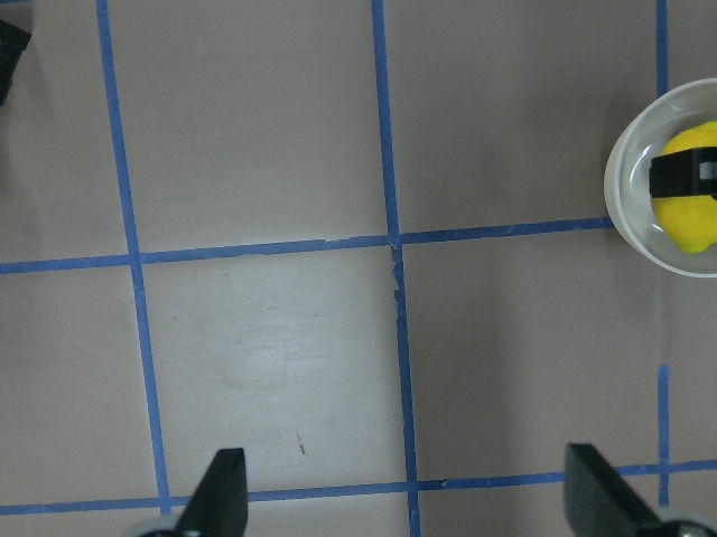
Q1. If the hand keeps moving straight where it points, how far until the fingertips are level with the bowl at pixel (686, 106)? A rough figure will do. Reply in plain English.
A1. I'd say 28cm.

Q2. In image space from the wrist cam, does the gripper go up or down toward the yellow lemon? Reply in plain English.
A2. Up, in the image.

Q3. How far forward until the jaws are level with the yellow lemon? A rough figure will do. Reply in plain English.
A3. 27cm forward.

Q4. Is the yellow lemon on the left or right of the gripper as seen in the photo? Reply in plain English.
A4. Going by the photo, right.

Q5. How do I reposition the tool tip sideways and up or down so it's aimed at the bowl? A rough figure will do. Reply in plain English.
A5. About 25cm right and 16cm up.

